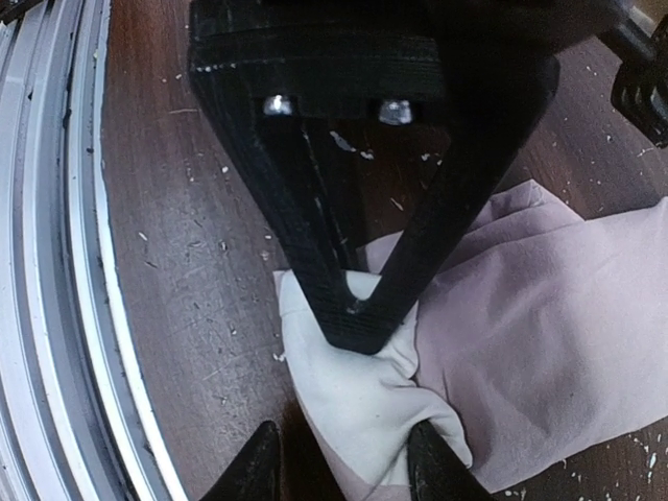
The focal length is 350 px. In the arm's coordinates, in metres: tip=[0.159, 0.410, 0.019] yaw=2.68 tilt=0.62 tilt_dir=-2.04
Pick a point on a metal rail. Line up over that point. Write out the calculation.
Metal rail: pixel (63, 262)
Spot straight below the gripper: (344, 437)
Gap right in the picture ≈ -0.126 m
Gap up in the picture ≈ 0.057 m
Picture right, in the arm's axes = (cos(yaw), sin(yaw)) = (cos(2.68), sin(2.68)) = (-0.895, 0.445)
Picture up, in the arm's axes = (-sin(yaw), cos(yaw)) = (-0.445, -0.895)
Move = gap right × picture right + gap up × picture up = -0.126 × (-0.895, 0.445) + 0.057 × (-0.445, -0.895) = (0.087, -0.107) m
Goal = tip + move = (0.159, 0.410) + (0.087, -0.107) = (0.246, 0.303) m
Length of the move = √(0.087² + (-0.107)²) = 0.138 m
Lined up already (within 0.02 m)? 0.138 ≥ 0.02, so no
